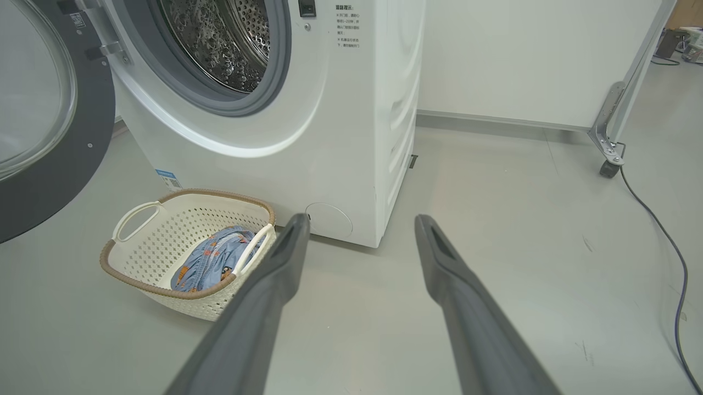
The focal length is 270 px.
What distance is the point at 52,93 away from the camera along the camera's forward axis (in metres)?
0.409

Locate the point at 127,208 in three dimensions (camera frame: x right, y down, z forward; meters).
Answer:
(-0.671, -0.021, 0.795)

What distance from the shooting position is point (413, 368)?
0.429 metres

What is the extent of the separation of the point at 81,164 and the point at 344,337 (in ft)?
1.846

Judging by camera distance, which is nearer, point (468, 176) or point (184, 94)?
point (184, 94)

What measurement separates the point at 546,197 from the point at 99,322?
109.4cm

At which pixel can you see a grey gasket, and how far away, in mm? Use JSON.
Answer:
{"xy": [277, 82], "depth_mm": 424}

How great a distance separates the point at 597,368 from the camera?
0.406m

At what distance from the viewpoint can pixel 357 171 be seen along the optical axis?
17.99 inches

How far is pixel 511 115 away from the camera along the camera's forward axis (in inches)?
34.57

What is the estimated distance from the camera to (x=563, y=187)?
0.745m

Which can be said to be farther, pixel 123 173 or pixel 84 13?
pixel 123 173

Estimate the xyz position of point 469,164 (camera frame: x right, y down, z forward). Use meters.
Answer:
(0.382, -0.164, 0.858)

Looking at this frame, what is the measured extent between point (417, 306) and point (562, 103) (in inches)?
31.71

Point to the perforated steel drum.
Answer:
[226,43]

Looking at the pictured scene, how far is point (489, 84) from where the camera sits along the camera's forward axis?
0.838 metres

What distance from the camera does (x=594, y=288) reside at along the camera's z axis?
1.673 feet

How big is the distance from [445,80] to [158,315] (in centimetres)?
100.5

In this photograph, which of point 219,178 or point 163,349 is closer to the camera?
point 163,349
